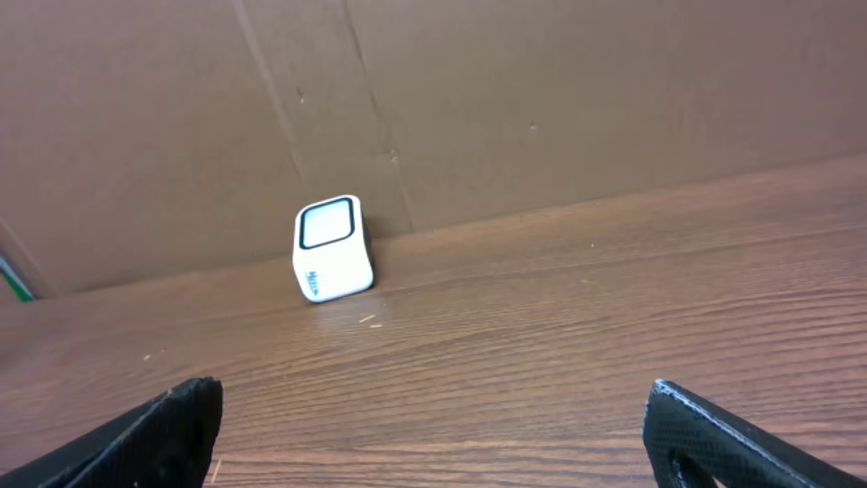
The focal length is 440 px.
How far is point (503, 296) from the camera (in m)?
0.458
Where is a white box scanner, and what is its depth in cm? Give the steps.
Pixel: (332, 263)
Edges: (293, 257), (368, 240)
Apparent span = √((368 − 293)² + (257 − 240)²) = 77 px
Real span ≈ 9.5 cm
Distance from the camera = focal length × real span ÷ apparent span = 440 × 9.5 ÷ 77 = 54.3 cm
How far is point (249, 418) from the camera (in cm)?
39.0
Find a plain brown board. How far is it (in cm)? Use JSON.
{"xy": [561, 102], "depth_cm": 55.7}
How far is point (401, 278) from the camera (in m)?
0.548
